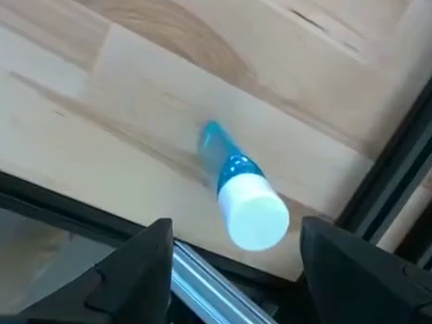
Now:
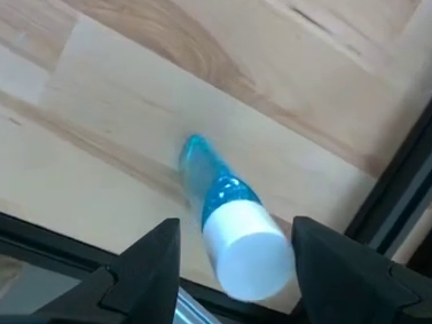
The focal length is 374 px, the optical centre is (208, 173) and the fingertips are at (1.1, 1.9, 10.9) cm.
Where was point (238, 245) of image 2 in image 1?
[245, 206]
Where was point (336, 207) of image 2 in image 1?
[337, 186]
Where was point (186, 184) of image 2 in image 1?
[204, 166]
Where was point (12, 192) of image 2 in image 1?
[58, 173]
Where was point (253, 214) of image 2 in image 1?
[258, 184]
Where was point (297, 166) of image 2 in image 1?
[300, 149]
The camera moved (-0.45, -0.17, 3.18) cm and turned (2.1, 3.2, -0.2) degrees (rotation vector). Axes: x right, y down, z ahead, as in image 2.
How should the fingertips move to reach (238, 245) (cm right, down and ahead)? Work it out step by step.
Same point in image 1: (245, 206)
Lens distortion: small
Corrected for the turn = (245, 206) rotated by (-2.1, -3.2, 0.2) degrees = (224, 220)
Shift in y = 220 − 245 = -25 px
Pixels from centre = 220 − 173 = 47 px
Depth = (focal length × move down − pixels from centre × move ahead) / shift = (374 × (-0.17) − 47 × 3.18) / (-25) = (-63.58 − 149.46) / (-25) = -213.04 / (-25) = 8.5 cm
Right of the camera = (x − centre x) × depth / focal length = (238 − 208) × 8.5 / 374 = 0.7 cm
Down from the camera = (y − centre y) × depth / focal length = (245 − 173) × 8.5 / 374 = 1.6 cm
From the fingertips = (right, down, depth) − fingertips = (0.7, 1.6, 8.5) − (1.1, 1.9, 10.9) = (-0.4, -0.3, -2.4) cm
Would the fingertips close on that exact spot? maybe
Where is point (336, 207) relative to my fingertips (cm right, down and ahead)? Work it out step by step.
Same point in image 1: (337, 186)
Lens distortion: small
Corrected for the turn = (337, 186) rotated by (-2.1, -3.2, 0.2) degrees = (314, 200)
Shift in x = 314 − 336 = -22 px
Pixels from centre = 314 − 208 = 106 px
Depth = (focal length × move right − pixels from centre × move ahead) / shift = (374 × (-0.45) − 106 × 3.18) / (-22) = (-168.3 − 337.08) / (-22) = -505.38 / (-22) = 23.0 cm
Right of the camera = (x − centre x) × depth / focal length = (336 − 208) × 23.0 / 374 = 7.9 cm
Down from the camera = (y − centre y) × depth / focal length = (207 − 173) × 23.0 / 374 = 2.1 cm
From the fingertips = (right, down, depth) − fingertips = (7.9, 2.1, 23.0) − (1.1, 1.9, 10.9) = (6.8, 0.2, 12.1) cm
Would the fingertips close on that exact spot? no
